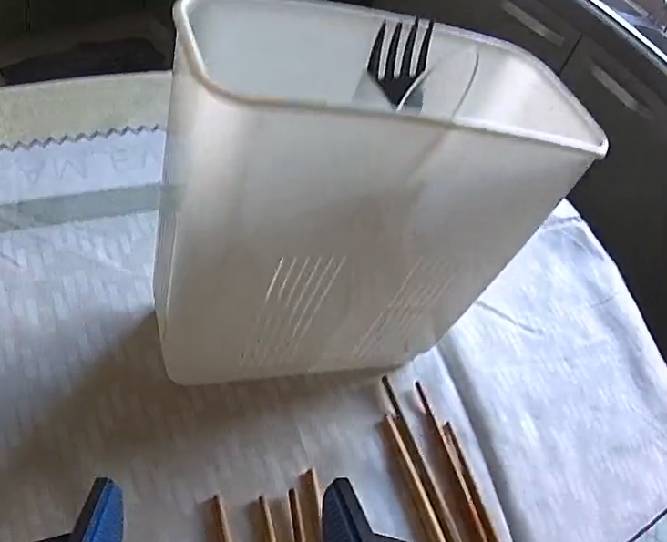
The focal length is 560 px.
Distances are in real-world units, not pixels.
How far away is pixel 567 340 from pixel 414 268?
20.3 cm

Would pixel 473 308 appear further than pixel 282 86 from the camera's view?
Yes

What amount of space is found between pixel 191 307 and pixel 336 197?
0.069 m

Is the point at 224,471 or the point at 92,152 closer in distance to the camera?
the point at 224,471

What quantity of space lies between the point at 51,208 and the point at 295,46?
7.19 inches

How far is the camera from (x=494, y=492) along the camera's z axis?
0.266 m

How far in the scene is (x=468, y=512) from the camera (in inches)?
9.94

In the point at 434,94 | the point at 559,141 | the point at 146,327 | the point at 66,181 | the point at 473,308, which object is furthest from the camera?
the point at 473,308

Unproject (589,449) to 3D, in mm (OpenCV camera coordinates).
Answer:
(161, 101, 307)

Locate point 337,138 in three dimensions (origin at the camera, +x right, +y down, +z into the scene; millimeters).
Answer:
(2, -34, 143)

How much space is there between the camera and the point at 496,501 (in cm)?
26.4

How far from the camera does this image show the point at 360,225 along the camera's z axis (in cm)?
17.9

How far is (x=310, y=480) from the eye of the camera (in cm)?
23.6

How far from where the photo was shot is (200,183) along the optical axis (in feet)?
0.489

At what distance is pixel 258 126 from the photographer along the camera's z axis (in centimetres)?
13.3

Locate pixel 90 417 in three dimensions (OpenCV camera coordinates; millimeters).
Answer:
(-105, 63, 221)

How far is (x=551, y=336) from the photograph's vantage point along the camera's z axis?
35.4cm

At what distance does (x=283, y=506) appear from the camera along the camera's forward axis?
0.226 m

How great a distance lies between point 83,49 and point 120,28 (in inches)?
6.72

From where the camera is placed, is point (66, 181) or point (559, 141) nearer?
point (559, 141)

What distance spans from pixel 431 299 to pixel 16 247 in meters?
0.209

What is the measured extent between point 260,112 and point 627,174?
0.850 metres

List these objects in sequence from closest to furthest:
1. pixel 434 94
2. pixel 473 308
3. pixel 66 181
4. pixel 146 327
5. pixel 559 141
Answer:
pixel 559 141 < pixel 434 94 < pixel 146 327 < pixel 66 181 < pixel 473 308
